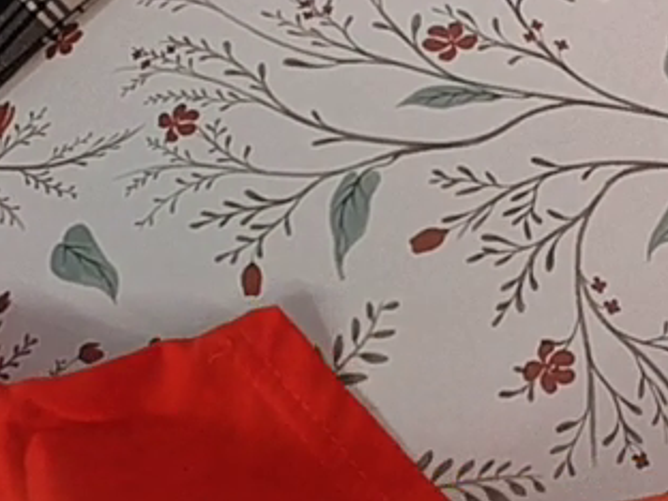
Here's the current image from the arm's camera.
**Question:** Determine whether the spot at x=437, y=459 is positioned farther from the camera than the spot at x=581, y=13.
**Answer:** No

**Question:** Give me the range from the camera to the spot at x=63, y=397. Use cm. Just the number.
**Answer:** 19.6

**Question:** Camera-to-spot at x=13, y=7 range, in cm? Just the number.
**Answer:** 24.5

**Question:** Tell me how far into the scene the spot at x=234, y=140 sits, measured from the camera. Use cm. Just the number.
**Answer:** 22.5

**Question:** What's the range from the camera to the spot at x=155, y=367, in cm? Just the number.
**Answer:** 19.6

